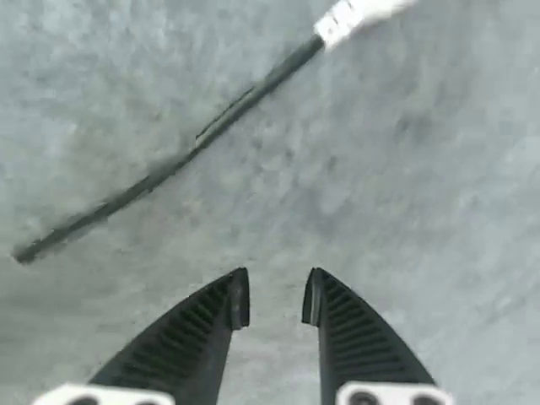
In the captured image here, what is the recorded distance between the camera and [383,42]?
0.159 meters

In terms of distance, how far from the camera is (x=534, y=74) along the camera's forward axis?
0.186 metres

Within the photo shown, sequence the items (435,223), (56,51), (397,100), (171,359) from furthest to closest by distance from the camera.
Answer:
(435,223) > (397,100) > (56,51) > (171,359)

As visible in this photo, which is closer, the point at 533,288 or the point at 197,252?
the point at 197,252

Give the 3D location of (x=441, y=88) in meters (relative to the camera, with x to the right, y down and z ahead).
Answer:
(0.079, -0.050, 0.174)

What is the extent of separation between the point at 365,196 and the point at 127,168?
0.352ft

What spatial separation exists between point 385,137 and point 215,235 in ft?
0.291

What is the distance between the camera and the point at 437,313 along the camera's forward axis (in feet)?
0.749

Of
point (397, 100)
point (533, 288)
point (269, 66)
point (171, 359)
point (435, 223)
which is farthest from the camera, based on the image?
point (533, 288)

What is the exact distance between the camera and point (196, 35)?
137 mm

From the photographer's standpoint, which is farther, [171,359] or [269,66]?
[269,66]

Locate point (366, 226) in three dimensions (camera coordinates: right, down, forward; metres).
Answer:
(0.050, 0.014, 0.190)

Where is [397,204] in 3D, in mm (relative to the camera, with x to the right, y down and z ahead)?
(65, 3, 191)

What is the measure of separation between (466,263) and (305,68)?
0.488ft

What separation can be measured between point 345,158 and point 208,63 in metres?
0.072

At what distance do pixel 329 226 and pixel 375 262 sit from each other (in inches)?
1.48

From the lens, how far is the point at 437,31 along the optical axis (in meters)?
0.164

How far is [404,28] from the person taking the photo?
0.524ft

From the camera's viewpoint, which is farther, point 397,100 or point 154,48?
point 397,100

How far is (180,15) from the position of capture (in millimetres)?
133

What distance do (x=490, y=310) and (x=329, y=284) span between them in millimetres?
183

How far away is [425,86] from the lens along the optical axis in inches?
6.77

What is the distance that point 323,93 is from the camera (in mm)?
159
